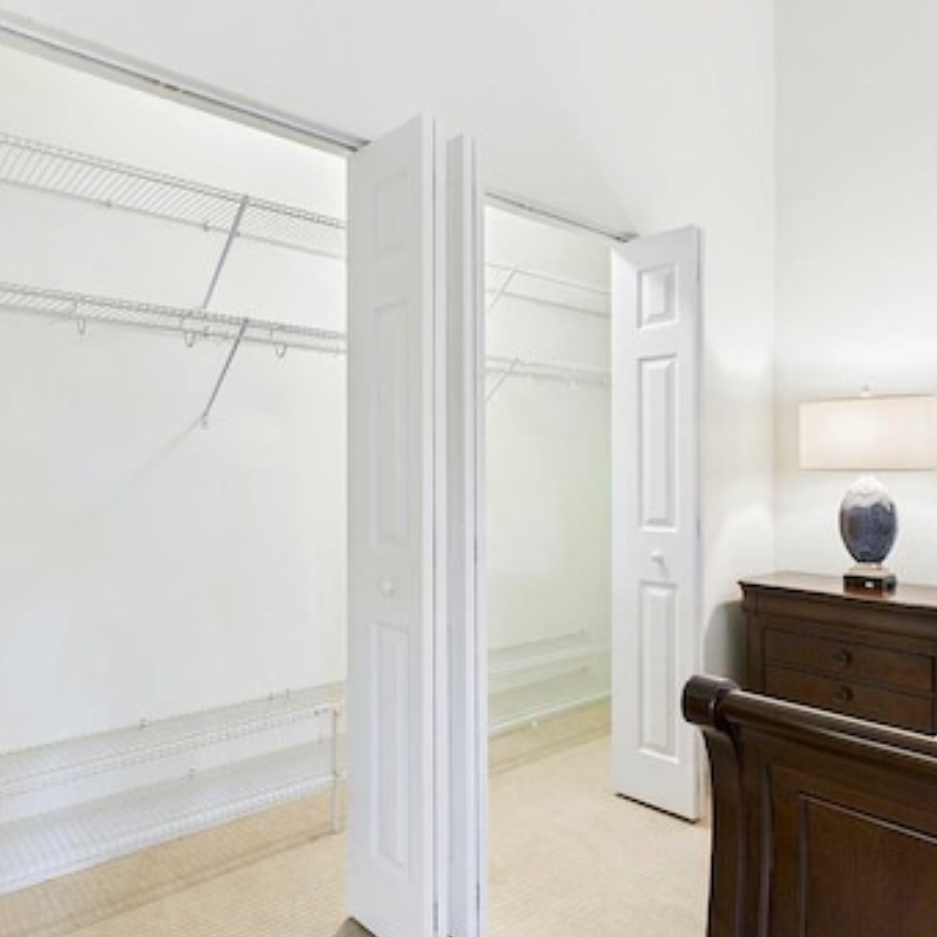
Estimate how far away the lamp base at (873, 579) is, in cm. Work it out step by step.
Endpoints: (843, 578), (897, 580)
Physical span ≈ 19.3 cm
Span in pixels = √((897 − 843)² + (580 − 578)²) = 54 px
Focal length ≈ 780 px
Distance from the camera = focal length × physical span ÷ span in pixels = 780 × 19.3 ÷ 54 = 278.8 cm
